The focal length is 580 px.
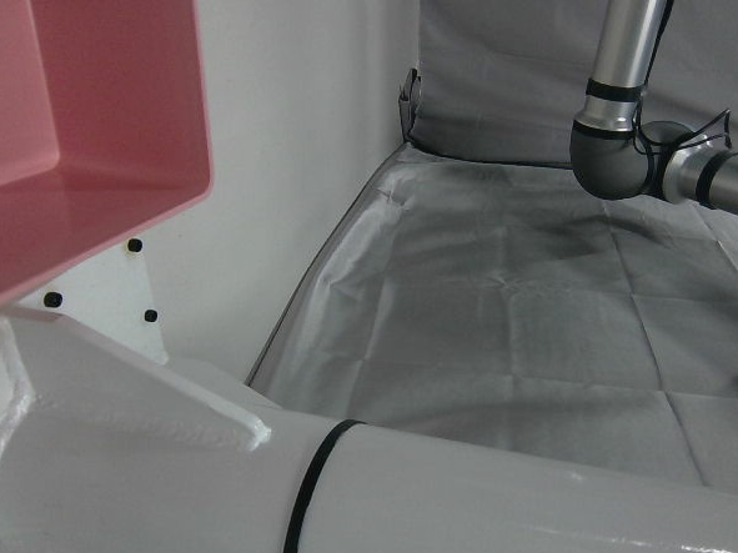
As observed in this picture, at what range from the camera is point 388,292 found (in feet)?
2.748

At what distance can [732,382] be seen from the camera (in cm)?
69.2

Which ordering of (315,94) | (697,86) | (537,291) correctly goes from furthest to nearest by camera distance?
(697,86) → (537,291) → (315,94)

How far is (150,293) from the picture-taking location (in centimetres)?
45.2

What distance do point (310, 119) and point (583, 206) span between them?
0.616m

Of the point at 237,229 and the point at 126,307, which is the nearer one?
the point at 126,307

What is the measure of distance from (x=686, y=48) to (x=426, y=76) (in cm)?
55.2

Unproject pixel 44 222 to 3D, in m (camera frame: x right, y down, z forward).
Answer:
(-0.160, -0.026, 0.285)

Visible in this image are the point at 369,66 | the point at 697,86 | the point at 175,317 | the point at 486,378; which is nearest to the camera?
the point at 175,317

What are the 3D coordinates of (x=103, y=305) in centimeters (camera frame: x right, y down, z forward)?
(-18.5, 2.0, 40.2)

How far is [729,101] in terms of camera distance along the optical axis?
120.2 centimetres

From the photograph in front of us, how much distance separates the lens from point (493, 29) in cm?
127.7

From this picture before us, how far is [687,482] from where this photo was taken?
568mm

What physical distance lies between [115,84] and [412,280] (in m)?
0.591

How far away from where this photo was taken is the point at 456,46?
131.9 cm

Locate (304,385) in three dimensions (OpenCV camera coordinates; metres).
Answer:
(-0.076, 0.128, 0.677)

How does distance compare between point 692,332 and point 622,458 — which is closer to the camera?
point 622,458

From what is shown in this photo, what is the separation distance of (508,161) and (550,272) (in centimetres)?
50.5

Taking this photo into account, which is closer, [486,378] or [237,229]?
[237,229]

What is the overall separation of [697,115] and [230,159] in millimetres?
1096

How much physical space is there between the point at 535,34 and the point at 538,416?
933 millimetres

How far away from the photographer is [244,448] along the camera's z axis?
10.70 inches

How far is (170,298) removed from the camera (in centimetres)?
49.4
